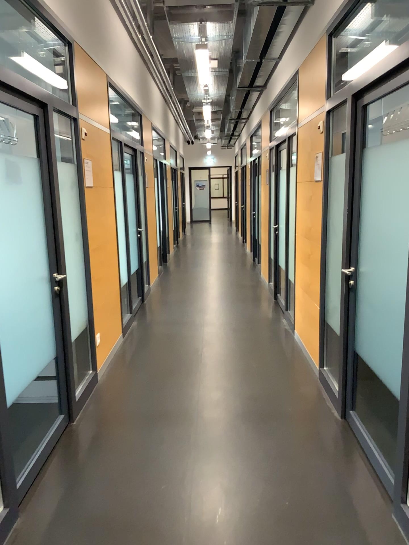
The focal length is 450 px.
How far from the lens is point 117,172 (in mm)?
4570

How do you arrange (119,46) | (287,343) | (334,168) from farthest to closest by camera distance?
1. (119,46)
2. (287,343)
3. (334,168)

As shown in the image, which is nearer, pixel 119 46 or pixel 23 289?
pixel 23 289

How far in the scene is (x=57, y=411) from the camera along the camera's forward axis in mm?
3053

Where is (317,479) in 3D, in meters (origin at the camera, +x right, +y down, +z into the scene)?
(0.60, 1.13, 2.41)

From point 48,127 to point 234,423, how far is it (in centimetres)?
221

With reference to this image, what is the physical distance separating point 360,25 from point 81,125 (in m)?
2.35

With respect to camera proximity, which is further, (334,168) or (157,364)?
(157,364)

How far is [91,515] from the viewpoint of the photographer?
7.17ft

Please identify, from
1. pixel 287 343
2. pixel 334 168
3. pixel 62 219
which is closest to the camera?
pixel 334 168

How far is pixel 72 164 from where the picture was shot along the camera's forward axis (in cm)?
330

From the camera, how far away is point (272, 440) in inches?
109

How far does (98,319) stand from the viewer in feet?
13.3

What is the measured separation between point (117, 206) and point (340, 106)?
248cm

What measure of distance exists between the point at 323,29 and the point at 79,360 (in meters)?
3.15

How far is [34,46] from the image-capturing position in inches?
150

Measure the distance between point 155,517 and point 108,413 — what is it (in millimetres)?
1118

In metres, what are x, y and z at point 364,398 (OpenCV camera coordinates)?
(1.18, 0.97, 3.33)

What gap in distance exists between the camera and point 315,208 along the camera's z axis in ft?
12.9

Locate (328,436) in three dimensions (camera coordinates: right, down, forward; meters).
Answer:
(0.77, 1.05, 2.81)

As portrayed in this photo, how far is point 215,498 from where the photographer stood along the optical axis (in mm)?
2271

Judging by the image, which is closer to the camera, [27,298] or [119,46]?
[27,298]

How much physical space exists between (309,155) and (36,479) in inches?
121
